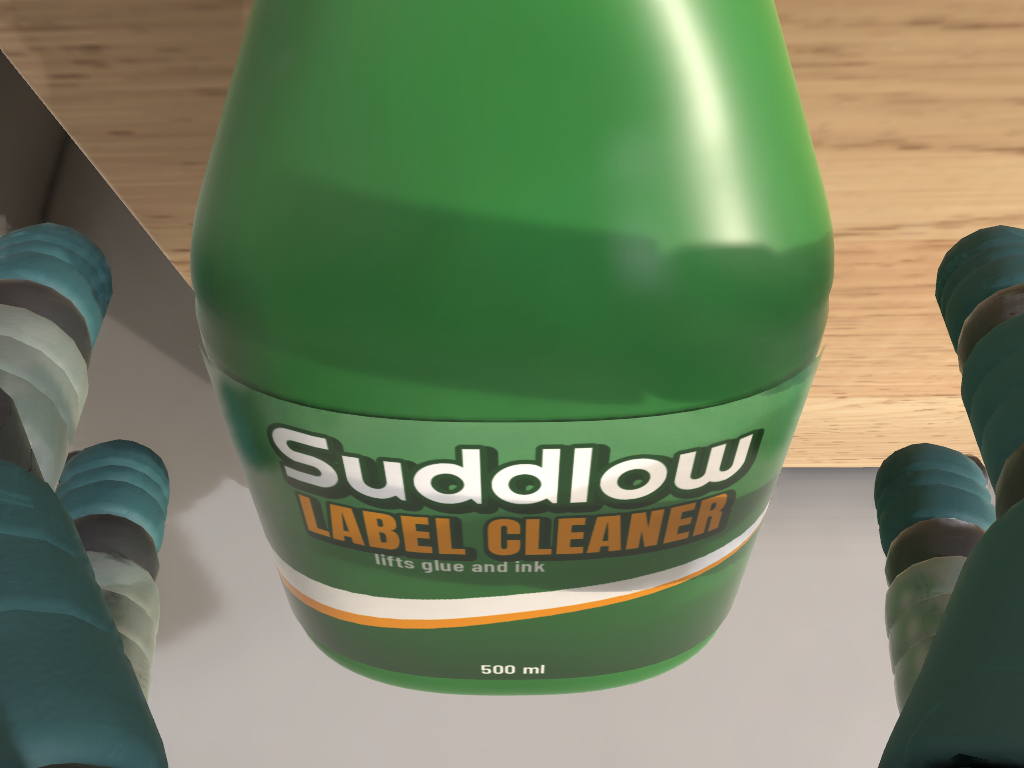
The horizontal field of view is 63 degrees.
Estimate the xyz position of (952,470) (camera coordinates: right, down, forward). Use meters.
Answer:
(0.068, 0.013, 0.128)

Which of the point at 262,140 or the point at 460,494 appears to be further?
the point at 460,494

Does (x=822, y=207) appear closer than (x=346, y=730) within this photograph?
Yes

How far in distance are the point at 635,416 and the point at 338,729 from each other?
339 millimetres

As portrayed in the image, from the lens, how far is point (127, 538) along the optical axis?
0.117 metres

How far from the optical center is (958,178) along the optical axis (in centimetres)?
19.7

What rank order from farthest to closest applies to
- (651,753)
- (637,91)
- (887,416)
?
(651,753), (887,416), (637,91)

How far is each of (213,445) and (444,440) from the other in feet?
1.236

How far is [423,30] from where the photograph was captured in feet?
0.233

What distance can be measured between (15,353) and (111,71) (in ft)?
0.355

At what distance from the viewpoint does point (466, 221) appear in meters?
0.081

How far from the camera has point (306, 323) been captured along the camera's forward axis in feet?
0.290

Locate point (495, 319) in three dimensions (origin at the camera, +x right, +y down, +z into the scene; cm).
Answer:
(-0.2, -0.7, 8.6)

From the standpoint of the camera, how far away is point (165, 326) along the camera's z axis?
0.470 meters

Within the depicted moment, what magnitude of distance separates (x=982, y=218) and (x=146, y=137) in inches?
8.05

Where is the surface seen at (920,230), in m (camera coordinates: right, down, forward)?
(0.107, -0.040, 0.217)

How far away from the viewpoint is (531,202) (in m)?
0.080

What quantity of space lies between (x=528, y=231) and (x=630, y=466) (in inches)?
1.32

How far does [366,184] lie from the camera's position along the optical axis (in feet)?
0.263

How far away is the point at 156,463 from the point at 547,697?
0.949 feet

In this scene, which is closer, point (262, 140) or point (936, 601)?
point (262, 140)

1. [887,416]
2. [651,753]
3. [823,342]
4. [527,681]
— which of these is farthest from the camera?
[651,753]

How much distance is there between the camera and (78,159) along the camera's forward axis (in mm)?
522
